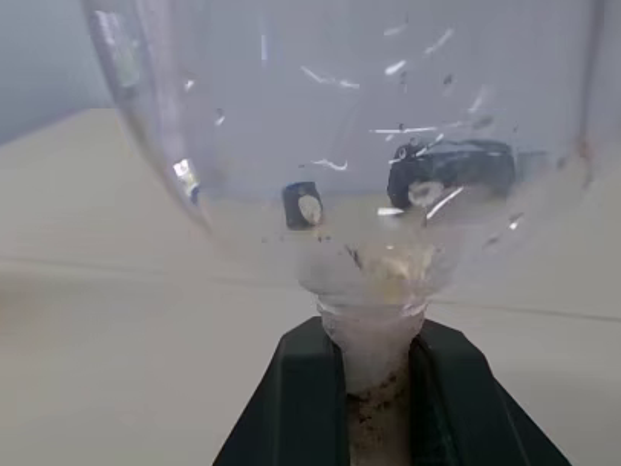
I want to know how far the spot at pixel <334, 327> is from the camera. About 0.079 metres.
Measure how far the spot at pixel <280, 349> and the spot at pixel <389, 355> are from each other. Approximately 0.014 metres.
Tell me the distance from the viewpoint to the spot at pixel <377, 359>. The camera is 0.078 metres from the spot at pixel <377, 359>.
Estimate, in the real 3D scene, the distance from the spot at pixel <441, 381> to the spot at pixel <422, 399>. roughly 0.004 metres
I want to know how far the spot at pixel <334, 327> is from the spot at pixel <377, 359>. It's about 0.007 metres.
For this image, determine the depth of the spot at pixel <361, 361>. Maybe 0.078 metres.
